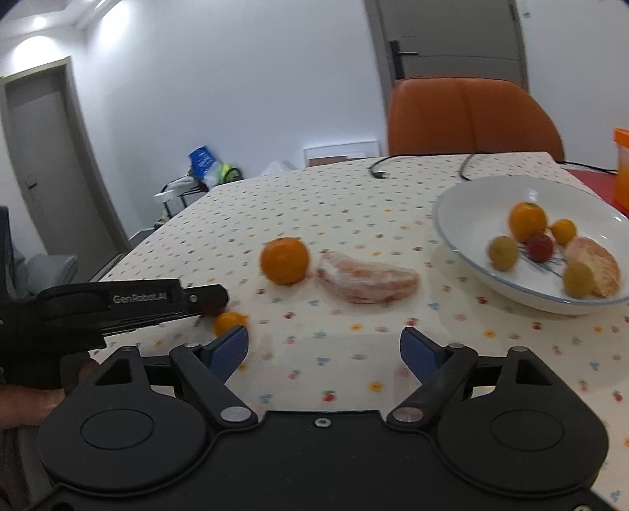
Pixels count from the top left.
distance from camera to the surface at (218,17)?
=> Around 51.4 inches.
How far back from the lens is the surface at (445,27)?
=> Around 43.9 inches.
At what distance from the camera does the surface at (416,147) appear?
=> Around 22.3 inches.
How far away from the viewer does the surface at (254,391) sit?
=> Around 6.3 inches.
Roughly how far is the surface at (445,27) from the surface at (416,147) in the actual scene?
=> Around 49.4 inches.
